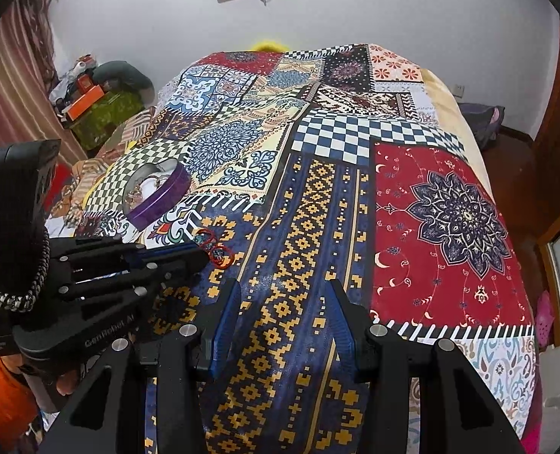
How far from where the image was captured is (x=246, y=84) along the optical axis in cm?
53.4

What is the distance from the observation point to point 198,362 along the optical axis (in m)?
0.065

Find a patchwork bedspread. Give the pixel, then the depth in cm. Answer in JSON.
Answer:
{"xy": [439, 213], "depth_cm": 17.1}

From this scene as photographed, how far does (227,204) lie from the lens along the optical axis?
20.9 cm

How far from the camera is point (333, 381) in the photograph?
0.107 meters

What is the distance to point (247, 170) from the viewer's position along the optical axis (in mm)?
229

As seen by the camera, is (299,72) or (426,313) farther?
(299,72)

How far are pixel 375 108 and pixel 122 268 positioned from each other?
450mm

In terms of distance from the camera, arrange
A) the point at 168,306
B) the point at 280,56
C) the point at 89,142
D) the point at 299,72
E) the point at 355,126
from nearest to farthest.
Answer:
1. the point at 168,306
2. the point at 355,126
3. the point at 299,72
4. the point at 280,56
5. the point at 89,142

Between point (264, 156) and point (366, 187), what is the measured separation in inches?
4.17

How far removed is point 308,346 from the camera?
0.399 feet

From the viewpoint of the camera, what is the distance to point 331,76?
0.542 metres

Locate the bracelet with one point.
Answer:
(218,253)

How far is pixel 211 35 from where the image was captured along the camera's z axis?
1029 mm

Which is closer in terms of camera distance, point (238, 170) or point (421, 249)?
point (421, 249)

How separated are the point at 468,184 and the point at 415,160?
68mm

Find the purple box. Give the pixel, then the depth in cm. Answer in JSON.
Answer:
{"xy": [162, 198], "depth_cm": 25.9}

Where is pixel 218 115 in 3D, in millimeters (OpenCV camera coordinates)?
(-139, -253, 478)

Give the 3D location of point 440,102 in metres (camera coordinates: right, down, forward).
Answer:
(0.362, -0.282, 0.380)

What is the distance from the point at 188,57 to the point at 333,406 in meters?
1.726
